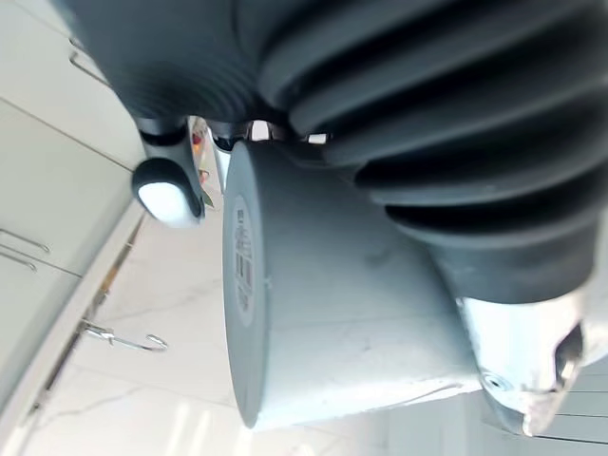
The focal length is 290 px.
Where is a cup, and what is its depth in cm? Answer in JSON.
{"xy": [332, 322], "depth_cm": 7.2}
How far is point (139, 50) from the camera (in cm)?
6.0
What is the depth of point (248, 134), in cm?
11.8
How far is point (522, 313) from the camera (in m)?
0.065
